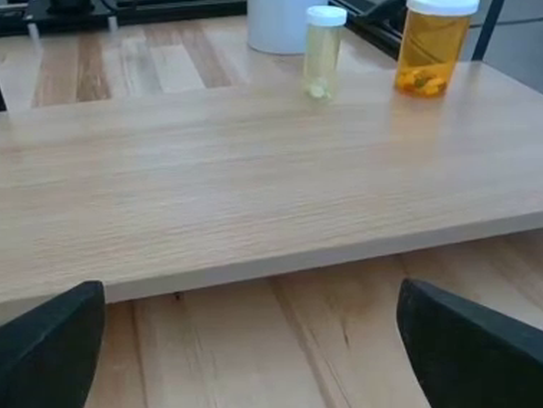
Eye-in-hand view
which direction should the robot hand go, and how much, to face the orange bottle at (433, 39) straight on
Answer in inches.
Right by 6.1 in; up by 2.4 in
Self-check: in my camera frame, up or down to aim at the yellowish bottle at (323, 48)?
Up
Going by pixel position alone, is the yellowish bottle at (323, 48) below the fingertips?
No
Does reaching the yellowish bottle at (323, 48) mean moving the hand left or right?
Right
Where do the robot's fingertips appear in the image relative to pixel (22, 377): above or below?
Above
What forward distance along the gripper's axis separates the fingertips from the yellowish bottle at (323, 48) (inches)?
10.5 in
